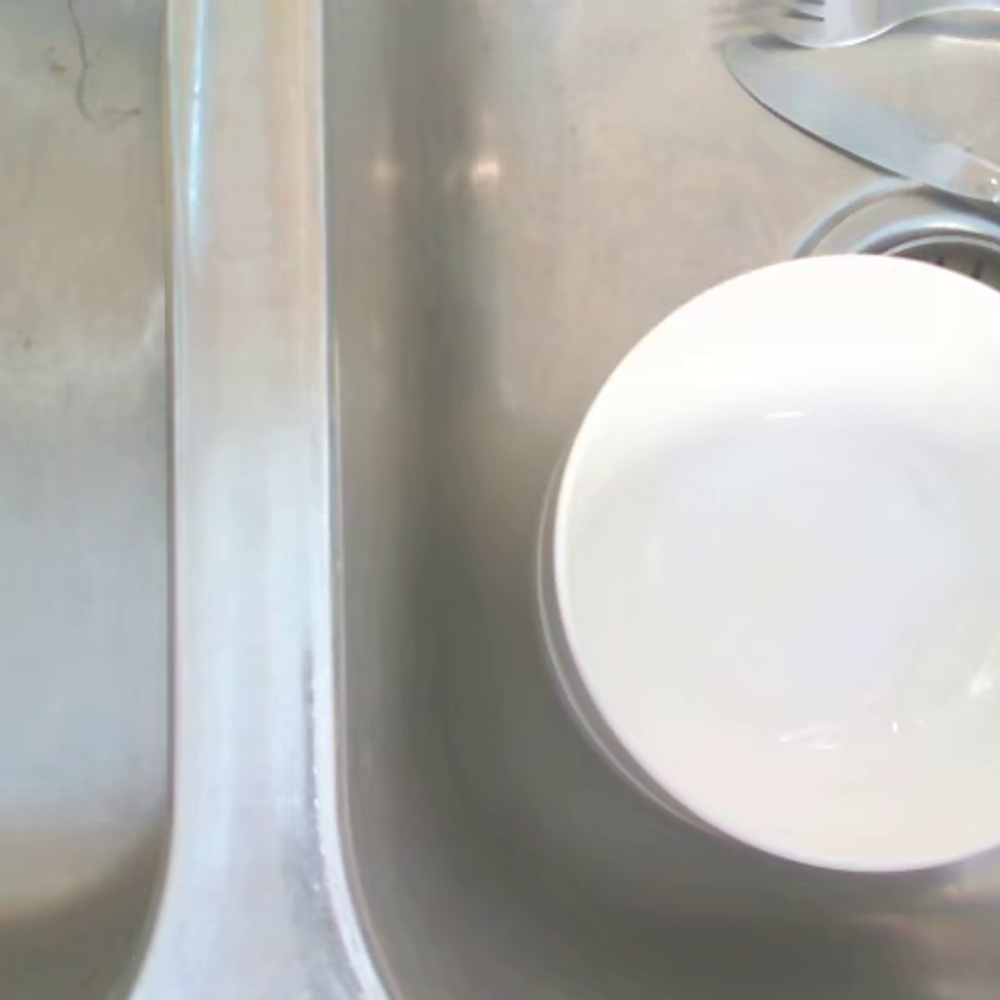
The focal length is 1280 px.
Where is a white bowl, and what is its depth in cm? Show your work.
Position in the image: (855, 564)
Opposite edges: (854, 255), (854, 870)
Size in the image = 870 - 255 = 615 px
True size ≈ 14.7 cm
Distance = focal length · true size / size in the image = 1280 · 14.7 / 615 = 30.6 cm
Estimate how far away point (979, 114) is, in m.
0.417
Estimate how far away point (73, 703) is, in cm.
40.2
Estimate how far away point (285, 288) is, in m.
0.228
